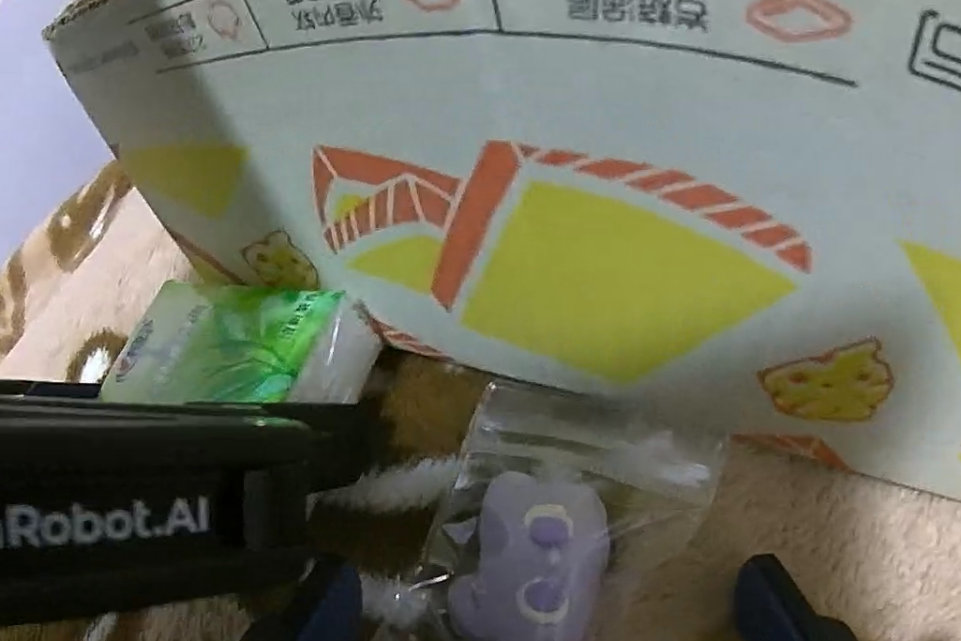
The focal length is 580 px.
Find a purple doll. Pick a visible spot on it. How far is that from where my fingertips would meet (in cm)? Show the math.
Where the fingertips would meet: pixel (553, 567), depth ≈ 12.9 cm
Purple doll: pixel (528, 600), depth ≈ 10.6 cm
Forward = object depth − fingertip depth = 10.6 − 12.9 = -2.3 cm
Right of the fingertips ≈ -0.5 cm
Down from the fingertips ≈ 0.0 cm
Straight-line distance = √(forward² + right² + down²) = √((-2.3)² + (-0.5)² + 0.0²) = 2.4 cm
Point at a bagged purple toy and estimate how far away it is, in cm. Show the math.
Position in the image: (575, 495)
Opposite edges: (437, 510), (627, 597)
Span in the image = √((627 − 437)² + (597 − 510)²) = 209 px
Actual span ≈ 4.7 cm
Distance = focal length × actual span / span in the image = 580 × 4.7 / 209 = 13.0 cm
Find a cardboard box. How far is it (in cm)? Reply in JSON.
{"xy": [663, 121], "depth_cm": 6.4}
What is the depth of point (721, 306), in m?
0.091
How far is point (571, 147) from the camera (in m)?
0.073
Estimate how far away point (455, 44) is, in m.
0.062
